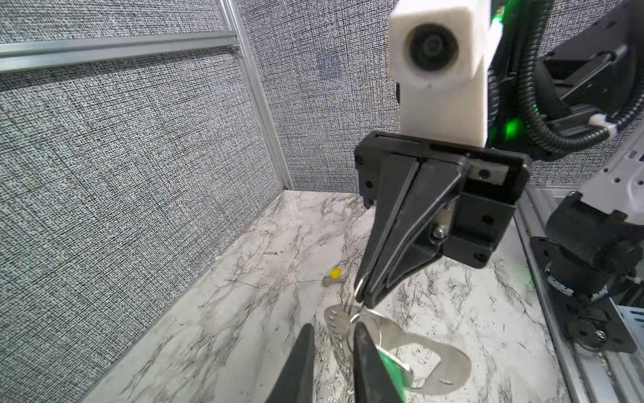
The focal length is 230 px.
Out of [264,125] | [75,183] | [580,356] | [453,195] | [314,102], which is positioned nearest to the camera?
[453,195]

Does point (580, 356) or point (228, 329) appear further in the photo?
point (228, 329)

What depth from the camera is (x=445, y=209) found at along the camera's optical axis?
135 mm

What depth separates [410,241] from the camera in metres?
0.116

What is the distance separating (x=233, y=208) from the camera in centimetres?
71.6

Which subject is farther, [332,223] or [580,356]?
[332,223]

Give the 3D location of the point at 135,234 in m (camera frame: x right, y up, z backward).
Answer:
(-0.431, -0.055, -0.490)

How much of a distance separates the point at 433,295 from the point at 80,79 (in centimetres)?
73.1

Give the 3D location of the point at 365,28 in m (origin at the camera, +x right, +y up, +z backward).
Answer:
(0.082, 0.410, -0.550)

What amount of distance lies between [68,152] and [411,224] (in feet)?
1.917

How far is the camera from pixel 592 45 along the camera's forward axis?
19.3 centimetres

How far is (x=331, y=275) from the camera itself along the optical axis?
0.495 meters

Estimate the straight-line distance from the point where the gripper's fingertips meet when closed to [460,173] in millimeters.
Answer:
100

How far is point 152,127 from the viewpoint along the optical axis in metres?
0.505

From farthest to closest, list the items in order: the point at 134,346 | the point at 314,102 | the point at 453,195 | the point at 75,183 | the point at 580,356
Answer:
1. the point at 314,102
2. the point at 134,346
3. the point at 75,183
4. the point at 580,356
5. the point at 453,195

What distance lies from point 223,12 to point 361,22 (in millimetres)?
396

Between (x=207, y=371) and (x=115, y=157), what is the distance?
42.6 centimetres

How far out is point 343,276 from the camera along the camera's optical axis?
489 millimetres

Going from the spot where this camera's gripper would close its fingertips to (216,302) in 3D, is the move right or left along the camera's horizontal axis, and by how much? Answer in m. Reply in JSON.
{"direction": "left", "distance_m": 0.259}

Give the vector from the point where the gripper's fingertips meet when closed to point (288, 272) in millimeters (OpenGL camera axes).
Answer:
(-101, -93, -437)

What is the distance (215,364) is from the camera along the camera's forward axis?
15.58 inches

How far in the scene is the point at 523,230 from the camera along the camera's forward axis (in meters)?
0.487

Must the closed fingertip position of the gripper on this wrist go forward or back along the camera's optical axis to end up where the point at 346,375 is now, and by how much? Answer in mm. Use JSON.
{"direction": "back", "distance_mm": 29}

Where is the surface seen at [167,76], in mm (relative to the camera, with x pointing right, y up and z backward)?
(-382, 283, -520)

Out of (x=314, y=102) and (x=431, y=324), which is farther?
(x=314, y=102)

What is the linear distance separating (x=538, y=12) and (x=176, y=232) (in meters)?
0.695

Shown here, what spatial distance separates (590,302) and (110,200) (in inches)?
33.64
